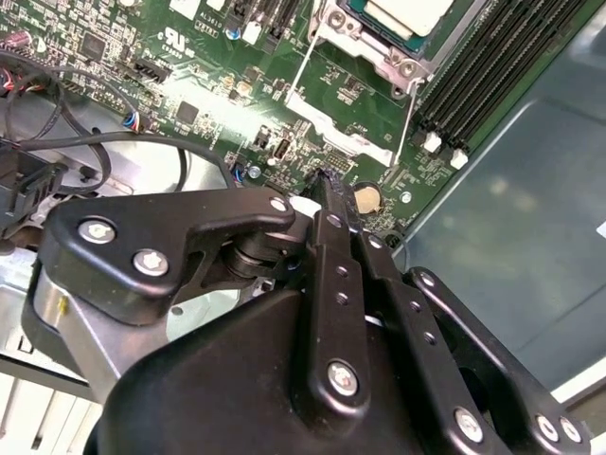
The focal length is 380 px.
1. Any idea how far the spot at pixel <520, 26> is from the spot at pixel <272, 72>? In m, please. Number only.
0.134
2. Based on this photo, what's the distance between the spot at pixel <394, 240> and the spot at pixel <551, 376>? In m, please. Number only.
0.143
3. What's the z-distance of the spot at pixel <551, 376> from the camera? In m, please. Number only.
0.125
4. Checking: how far is the spot at pixel <344, 175> from the spot at pixel <407, 372>? In m, please. Number only.
0.175
5. camera to the spot at pixel <120, 48> distance pls
In m, please. Number only.
0.205
6. How far does the spot at pixel <407, 372> lie from the point of view of this shot? In m, please. Number only.
0.081
